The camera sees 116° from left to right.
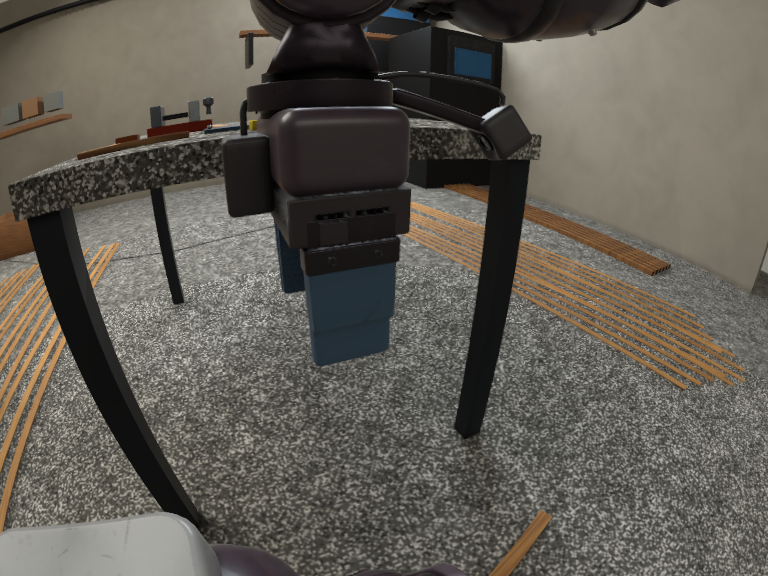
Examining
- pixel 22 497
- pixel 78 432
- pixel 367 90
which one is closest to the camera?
pixel 367 90

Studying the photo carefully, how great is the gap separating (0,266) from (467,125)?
382.5cm

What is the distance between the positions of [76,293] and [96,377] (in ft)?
0.48

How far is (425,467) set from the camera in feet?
2.94

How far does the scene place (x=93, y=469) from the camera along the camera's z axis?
76.5 cm

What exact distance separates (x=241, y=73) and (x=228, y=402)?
410.8cm

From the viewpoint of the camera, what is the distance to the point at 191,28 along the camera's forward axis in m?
3.24

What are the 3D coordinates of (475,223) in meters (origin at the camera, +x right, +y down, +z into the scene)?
(0.682, -0.481, 2.748)

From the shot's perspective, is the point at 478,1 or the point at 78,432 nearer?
the point at 478,1

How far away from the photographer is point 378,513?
77.3 centimetres

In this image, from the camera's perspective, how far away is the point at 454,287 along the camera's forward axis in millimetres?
1816

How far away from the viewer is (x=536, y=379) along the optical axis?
120.1cm

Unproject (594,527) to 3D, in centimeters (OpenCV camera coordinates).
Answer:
(50.5, 57.5, 68.6)

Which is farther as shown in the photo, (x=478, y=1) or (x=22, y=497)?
(x=22, y=497)

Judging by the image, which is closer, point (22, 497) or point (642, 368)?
point (22, 497)

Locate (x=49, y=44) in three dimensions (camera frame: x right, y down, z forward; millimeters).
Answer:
(-3806, -2771, 2455)

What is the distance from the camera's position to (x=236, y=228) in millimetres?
2627

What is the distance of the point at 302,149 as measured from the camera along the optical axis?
128 millimetres

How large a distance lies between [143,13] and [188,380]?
4346 millimetres

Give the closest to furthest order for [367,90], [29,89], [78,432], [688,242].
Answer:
[367,90], [78,432], [688,242], [29,89]

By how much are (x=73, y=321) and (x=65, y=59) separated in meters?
4.69

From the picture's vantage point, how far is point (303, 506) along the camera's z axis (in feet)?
2.56

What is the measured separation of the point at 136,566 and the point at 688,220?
10.741 feet
